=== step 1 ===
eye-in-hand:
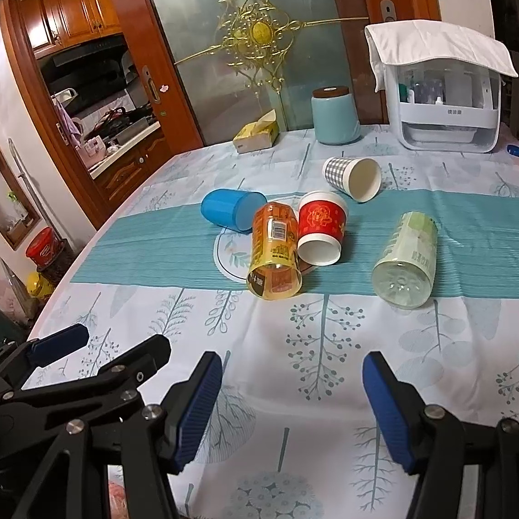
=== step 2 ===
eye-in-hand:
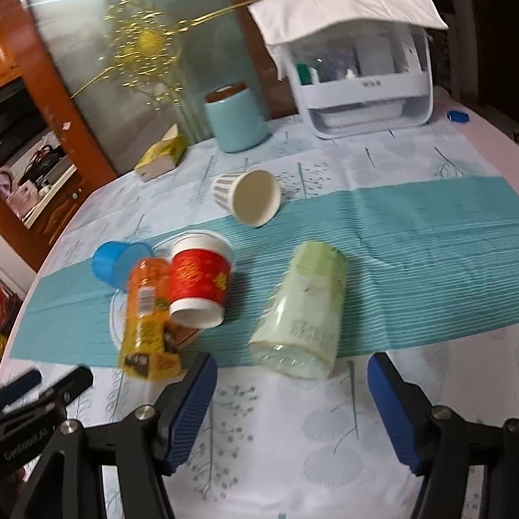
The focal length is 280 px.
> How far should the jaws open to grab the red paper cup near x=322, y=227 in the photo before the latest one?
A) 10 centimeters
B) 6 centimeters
B
